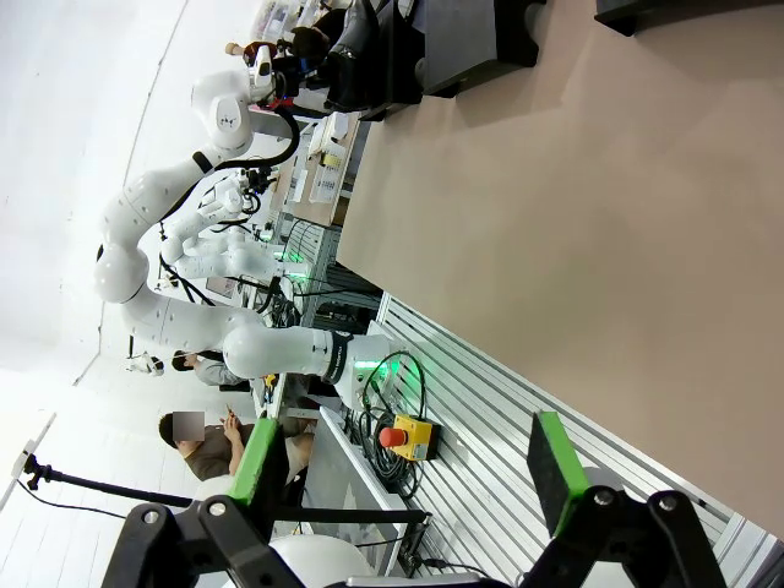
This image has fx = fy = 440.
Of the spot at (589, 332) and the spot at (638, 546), the spot at (638, 546) is higher.
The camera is 320 mm above the table.
